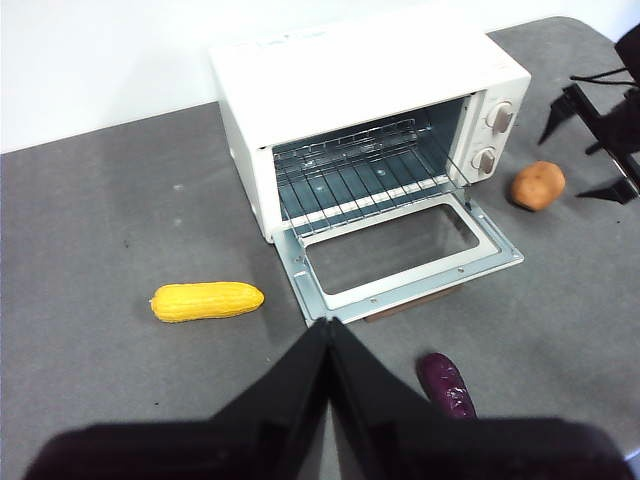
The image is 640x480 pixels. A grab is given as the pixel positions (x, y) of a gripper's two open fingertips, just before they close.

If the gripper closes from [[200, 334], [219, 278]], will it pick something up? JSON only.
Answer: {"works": true}

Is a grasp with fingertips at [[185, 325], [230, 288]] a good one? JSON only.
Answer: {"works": false, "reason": "slips"}

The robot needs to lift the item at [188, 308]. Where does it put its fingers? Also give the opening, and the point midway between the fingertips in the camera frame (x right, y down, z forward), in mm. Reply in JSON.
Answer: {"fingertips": [[204, 334], [213, 280]], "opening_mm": 77, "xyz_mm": [-152, 84, 583]}

